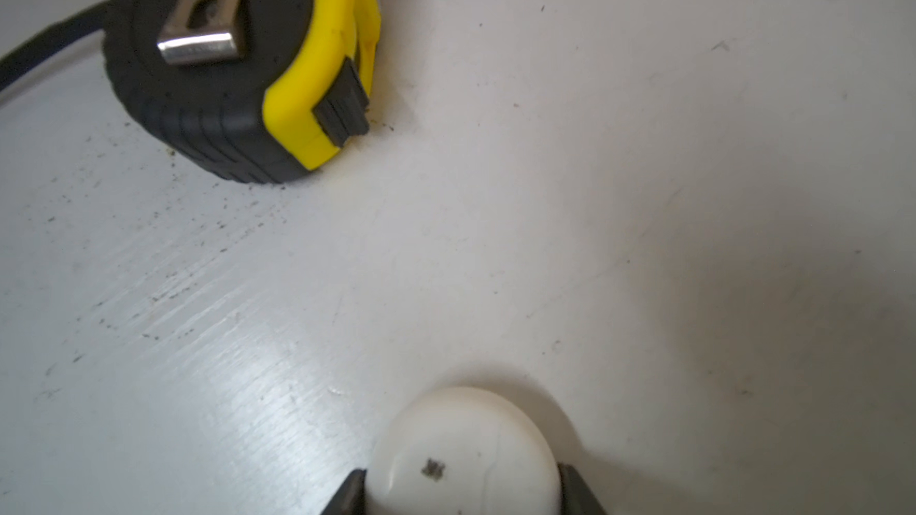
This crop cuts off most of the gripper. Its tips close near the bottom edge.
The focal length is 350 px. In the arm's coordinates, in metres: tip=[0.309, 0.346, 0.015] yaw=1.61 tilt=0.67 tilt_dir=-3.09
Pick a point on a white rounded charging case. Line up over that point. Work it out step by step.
White rounded charging case: pixel (464, 505)
Going straight down, the gripper lands at: (456, 489)
Gap right in the picture ≈ 0.002 m
Gap up in the picture ≈ 0.000 m
Picture right, in the arm's axes = (cos(yaw), sin(yaw)) = (cos(1.61), sin(1.61)) = (-0.039, 0.999)
Picture up, in the arm's axes = (-sin(yaw), cos(yaw)) = (-0.999, -0.039)
Move = gap right × picture right + gap up × picture up = 0.002 × (-0.039, 0.999) + 0.000 × (-0.999, -0.039) = (0.000, 0.002) m
New position = tip + move = (0.309, 0.346) + (0.000, 0.002) = (0.309, 0.348) m
Length of the move = √(0.000² + 0.002²) = 0.002 m
Lined up before the move (within 0.02 m)? 0.002 < 0.02, so yes
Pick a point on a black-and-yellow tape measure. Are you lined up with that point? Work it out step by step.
Black-and-yellow tape measure: pixel (240, 85)
Going straight down, the gripper lands at: (456, 489)
Gap right in the picture ≈ -0.054 m
Gap up in the picture ≈ 0.097 m
Picture right, in the arm's axes = (cos(yaw), sin(yaw)) = (cos(1.61), sin(1.61)) = (-0.039, 0.999)
Picture up, in the arm's axes = (-sin(yaw), cos(yaw)) = (-0.999, -0.039)
Move = gap right × picture right + gap up × picture up = -0.054 × (-0.039, 0.999) + 0.097 × (-0.999, -0.039) = (-0.095, -0.058) m
New position = tip + move = (0.309, 0.346) + (-0.095, -0.058) = (0.214, 0.288) m
Length of the move = √((-0.095)² + (-0.058)²) = 0.111 m
Lined up (within 0.02 m)? 0.111 ≥ 0.02, so no
